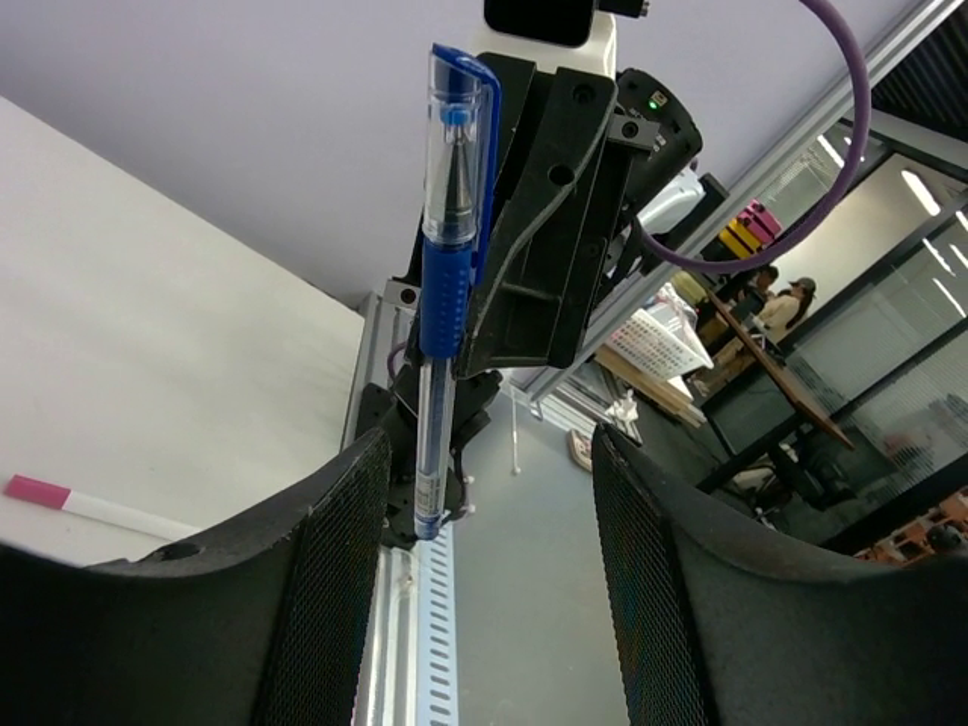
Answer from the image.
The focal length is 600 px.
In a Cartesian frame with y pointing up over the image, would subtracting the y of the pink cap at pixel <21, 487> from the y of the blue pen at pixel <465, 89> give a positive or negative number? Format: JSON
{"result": "positive"}

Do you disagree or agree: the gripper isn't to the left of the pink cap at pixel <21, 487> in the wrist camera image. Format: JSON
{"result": "agree"}

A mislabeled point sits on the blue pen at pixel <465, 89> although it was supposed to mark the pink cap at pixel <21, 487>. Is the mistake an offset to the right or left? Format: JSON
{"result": "right"}

